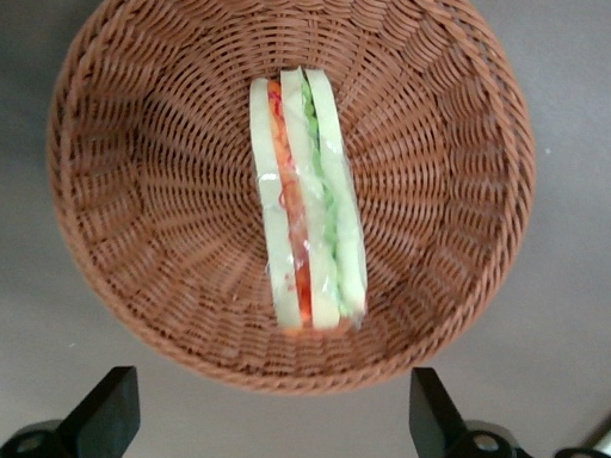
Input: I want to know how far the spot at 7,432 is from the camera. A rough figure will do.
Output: 45 centimeters
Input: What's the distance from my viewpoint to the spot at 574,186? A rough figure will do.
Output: 32 centimeters
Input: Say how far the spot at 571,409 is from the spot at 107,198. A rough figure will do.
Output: 41 centimeters
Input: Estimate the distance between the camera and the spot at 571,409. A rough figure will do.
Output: 39 centimeters
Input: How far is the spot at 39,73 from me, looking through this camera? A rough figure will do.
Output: 31 centimeters
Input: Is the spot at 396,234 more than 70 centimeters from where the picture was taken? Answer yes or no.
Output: no
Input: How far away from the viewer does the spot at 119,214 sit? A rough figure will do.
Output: 32 centimeters
